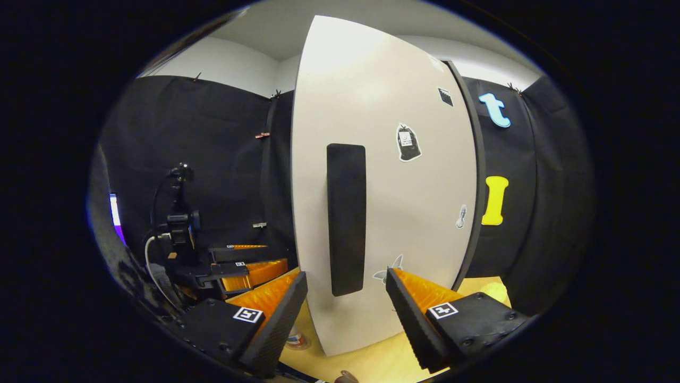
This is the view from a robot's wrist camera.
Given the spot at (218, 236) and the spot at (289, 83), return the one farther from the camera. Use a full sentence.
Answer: Of the spot at (218, 236) and the spot at (289, 83), the one farther from the camera is the spot at (289, 83).
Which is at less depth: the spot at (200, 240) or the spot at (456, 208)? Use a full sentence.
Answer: Comparing the spot at (200, 240) with the spot at (456, 208), the nearer to the camera is the spot at (456, 208).
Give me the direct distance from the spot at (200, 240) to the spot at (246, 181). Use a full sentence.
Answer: The direct distance between the spot at (200, 240) and the spot at (246, 181) works out to 56.7 cm.
